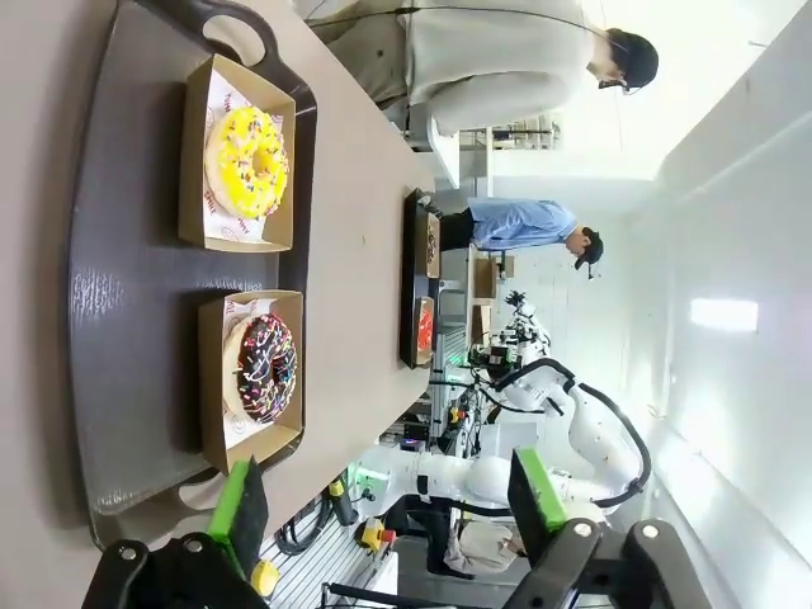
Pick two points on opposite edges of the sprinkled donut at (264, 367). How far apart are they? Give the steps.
Physical span ≈ 9.0 cm
Edges: (260, 316), (260, 421)
Span in the image = 421 − 316 = 105 px
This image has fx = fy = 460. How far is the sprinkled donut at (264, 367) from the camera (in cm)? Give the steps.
Depth = focal length × physical span ÷ span in the image = 460 × 9.0 ÷ 105 = 39.4 cm
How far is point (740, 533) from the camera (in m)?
2.08
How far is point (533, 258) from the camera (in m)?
4.71
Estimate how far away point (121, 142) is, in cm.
25.2
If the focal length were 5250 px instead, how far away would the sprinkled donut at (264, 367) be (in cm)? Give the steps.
Depth = focal length × physical span ÷ span in the image = 5250 × 9.0 ÷ 105 = 450.0 cm
